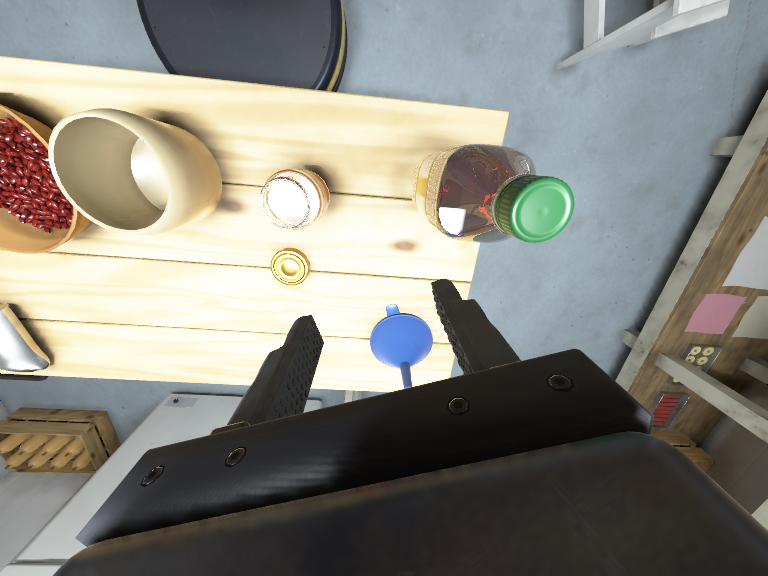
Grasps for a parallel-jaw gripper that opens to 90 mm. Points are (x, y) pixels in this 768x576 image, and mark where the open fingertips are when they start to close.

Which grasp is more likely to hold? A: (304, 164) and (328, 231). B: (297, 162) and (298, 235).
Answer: B

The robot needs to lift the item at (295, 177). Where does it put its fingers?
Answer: [[285, 163], [307, 232]]

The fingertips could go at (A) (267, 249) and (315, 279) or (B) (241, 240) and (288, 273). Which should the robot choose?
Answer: A

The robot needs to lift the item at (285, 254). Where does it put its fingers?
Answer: [[270, 249], [311, 281]]

